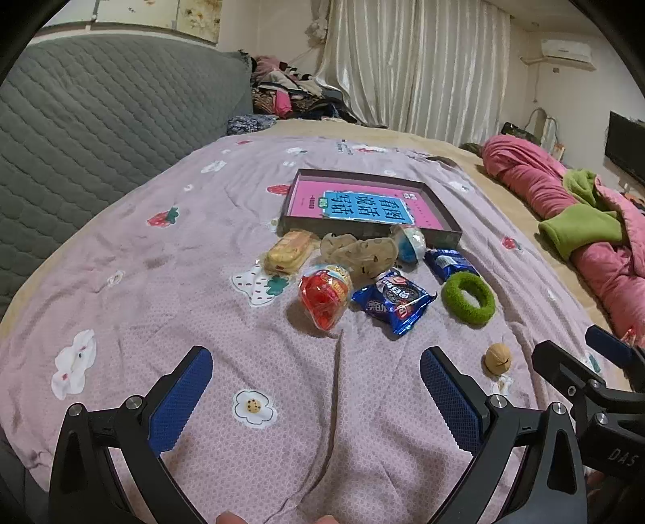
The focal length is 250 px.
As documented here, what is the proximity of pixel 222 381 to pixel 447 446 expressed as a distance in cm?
19.6

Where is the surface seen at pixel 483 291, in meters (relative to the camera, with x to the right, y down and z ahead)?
(0.215, 0.020, 0.272)

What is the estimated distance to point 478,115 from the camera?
2084 mm

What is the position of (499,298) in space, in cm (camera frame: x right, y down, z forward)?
(25.8, 3.1, 28.6)

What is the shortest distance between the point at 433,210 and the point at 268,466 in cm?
52.0

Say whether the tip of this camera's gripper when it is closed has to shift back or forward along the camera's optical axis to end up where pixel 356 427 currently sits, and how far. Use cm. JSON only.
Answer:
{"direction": "forward", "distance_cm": 2.9}

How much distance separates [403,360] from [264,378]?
0.13 metres

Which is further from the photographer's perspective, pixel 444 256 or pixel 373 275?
pixel 444 256

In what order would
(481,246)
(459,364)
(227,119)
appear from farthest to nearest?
1. (227,119)
2. (481,246)
3. (459,364)

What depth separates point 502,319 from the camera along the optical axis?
256 mm

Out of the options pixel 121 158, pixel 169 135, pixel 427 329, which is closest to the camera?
pixel 427 329

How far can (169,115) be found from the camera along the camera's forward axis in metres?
0.64

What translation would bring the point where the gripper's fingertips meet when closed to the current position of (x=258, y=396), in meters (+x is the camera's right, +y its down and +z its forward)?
(-0.049, 0.064, 0.054)

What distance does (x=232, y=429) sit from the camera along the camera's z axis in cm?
16.1

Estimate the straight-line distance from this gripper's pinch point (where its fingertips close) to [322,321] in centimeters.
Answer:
9.8

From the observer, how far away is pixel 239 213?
41.1 centimetres

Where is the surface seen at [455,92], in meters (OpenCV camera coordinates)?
(1.569, -2.108, 1.941)

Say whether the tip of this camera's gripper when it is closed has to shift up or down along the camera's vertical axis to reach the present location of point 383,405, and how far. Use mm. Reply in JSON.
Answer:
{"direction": "down", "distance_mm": 68}

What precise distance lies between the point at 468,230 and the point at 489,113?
3.09 metres

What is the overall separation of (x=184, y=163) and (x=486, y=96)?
3314 millimetres

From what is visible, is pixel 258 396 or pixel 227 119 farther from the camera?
pixel 227 119

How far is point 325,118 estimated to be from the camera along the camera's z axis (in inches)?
65.70

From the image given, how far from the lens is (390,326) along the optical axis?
24.6cm

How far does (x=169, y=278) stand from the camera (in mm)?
274

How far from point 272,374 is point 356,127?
1.63m

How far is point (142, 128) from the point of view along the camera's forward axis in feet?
1.75

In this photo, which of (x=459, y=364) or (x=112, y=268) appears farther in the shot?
(x=112, y=268)
